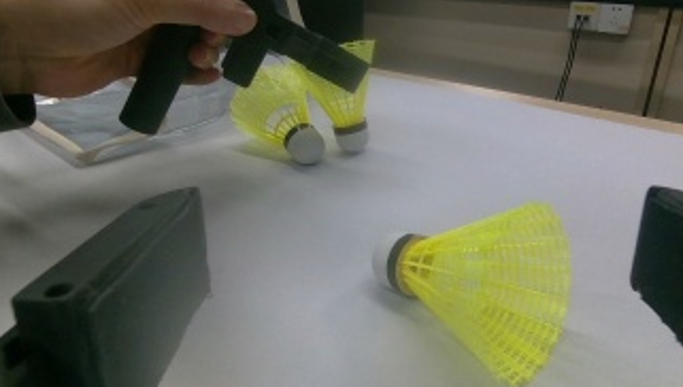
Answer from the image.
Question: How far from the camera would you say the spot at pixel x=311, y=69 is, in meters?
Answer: Somewhere near 0.292m.

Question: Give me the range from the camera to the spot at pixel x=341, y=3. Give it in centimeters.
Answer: Maybe 134.5cm.

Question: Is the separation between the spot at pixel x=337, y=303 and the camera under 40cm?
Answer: yep

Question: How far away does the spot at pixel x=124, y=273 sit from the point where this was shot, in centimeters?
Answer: 6.6cm or so.

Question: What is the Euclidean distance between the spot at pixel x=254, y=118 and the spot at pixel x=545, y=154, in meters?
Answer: Around 0.225m.

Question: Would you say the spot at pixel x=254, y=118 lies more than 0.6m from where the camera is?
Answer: nope

